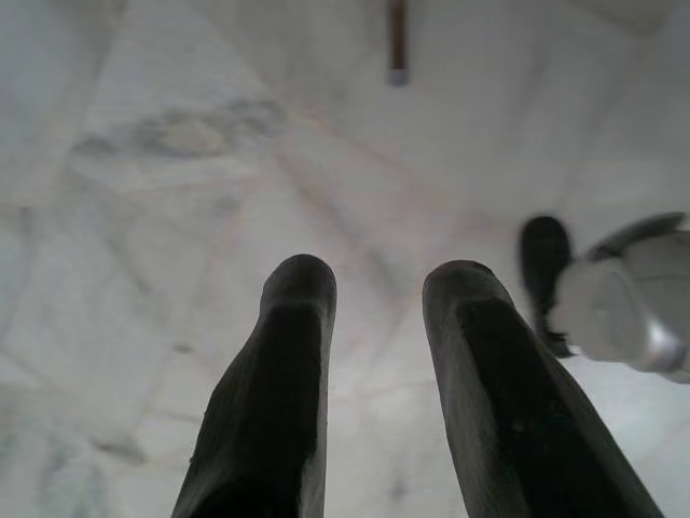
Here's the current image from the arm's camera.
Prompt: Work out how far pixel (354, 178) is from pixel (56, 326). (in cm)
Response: 59.7

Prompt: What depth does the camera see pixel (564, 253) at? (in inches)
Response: 21.5

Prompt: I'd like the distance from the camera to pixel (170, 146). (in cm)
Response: 66.2

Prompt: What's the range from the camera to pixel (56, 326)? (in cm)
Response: 77.4

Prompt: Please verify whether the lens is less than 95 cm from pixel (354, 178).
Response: yes

